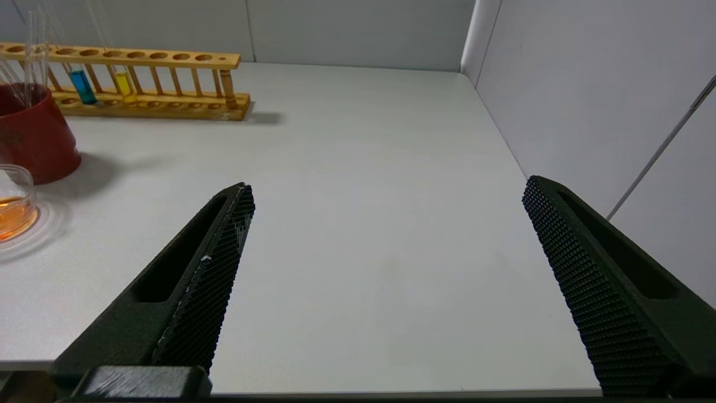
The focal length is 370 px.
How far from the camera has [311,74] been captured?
67.7cm

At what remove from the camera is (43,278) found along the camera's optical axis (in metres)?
0.325

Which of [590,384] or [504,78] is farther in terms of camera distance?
[504,78]

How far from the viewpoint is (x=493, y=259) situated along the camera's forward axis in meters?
0.378

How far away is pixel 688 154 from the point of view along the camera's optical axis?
289 millimetres

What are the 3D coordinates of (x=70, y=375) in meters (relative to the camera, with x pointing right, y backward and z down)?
(-0.051, -0.063, 0.030)

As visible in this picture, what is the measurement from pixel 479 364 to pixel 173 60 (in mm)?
505

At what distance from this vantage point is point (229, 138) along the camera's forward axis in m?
0.510

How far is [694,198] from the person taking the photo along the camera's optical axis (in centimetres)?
28.5

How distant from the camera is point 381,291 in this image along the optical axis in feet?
1.107

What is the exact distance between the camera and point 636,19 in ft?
1.097

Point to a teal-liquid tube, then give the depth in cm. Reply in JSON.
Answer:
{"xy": [83, 87], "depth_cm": 50.4}

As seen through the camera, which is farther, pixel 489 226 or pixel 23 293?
pixel 489 226

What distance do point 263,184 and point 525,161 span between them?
0.359 metres

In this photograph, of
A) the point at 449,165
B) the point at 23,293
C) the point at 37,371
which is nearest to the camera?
the point at 37,371

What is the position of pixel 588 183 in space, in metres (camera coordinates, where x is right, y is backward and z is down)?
(0.249, -0.396, -0.024)

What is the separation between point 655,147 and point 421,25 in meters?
0.472

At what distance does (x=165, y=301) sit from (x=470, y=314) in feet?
0.967
